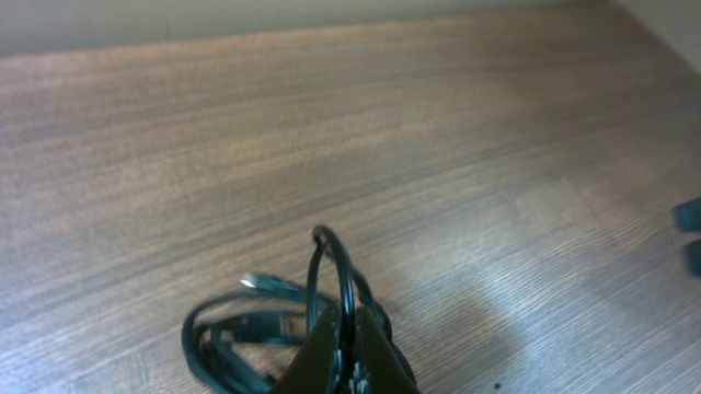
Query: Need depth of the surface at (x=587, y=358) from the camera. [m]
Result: 0.301 meters or so.
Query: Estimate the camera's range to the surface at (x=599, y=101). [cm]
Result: 50.9 centimeters from the camera.
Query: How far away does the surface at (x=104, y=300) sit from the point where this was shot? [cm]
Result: 23.4 centimeters from the camera.
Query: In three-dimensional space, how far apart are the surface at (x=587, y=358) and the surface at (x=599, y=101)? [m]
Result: Roughly 0.381 meters.
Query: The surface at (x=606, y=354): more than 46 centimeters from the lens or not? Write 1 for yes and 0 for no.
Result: 0
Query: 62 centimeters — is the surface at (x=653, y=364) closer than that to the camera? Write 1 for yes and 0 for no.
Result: 1
